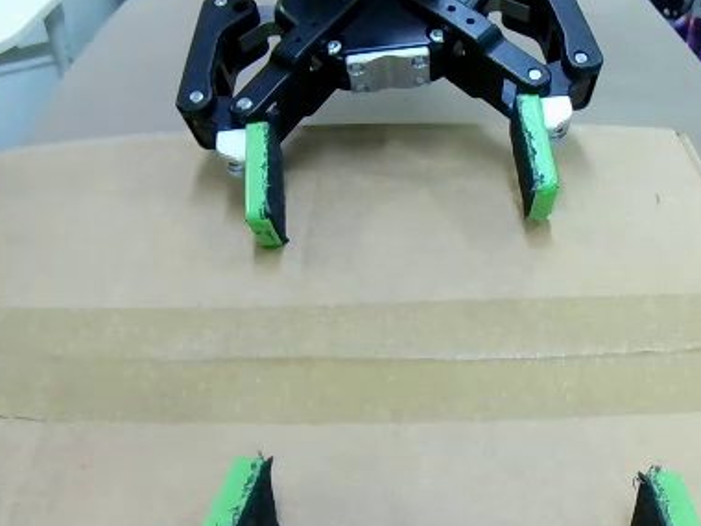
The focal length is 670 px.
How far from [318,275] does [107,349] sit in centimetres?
7.0

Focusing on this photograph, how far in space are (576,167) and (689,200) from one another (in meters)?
0.05

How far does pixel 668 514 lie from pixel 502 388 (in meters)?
0.07

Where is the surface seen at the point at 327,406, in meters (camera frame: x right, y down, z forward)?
(-0.006, 0.038, 0.175)

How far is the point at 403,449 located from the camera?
0.535 feet

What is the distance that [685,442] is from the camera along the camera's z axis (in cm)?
15.6

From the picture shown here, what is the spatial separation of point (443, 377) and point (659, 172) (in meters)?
0.14

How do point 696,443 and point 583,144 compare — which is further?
point 583,144

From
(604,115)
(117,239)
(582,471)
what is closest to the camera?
(582,471)

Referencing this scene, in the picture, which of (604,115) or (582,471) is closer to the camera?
(582,471)

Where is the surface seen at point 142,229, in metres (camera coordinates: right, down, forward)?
(-0.077, -0.013, 0.239)

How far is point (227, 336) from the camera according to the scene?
0.20 meters

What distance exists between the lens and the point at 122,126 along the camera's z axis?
0.51 meters

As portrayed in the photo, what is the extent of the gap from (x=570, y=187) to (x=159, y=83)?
0.42 metres

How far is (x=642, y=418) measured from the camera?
0.535ft

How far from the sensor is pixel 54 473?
0.542 ft

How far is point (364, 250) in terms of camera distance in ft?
0.72

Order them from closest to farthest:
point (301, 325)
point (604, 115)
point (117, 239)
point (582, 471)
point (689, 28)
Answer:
point (582, 471)
point (301, 325)
point (117, 239)
point (604, 115)
point (689, 28)

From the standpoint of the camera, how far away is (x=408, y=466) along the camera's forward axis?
6.28 inches

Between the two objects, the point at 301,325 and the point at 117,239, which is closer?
the point at 301,325

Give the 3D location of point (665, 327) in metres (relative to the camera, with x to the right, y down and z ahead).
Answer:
(0.095, 0.019, 0.186)

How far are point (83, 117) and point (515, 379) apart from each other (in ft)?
1.53

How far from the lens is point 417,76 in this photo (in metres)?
0.24
